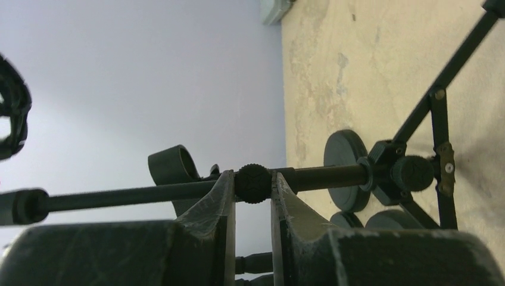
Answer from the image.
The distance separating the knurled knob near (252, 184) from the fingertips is 15 millimetres.
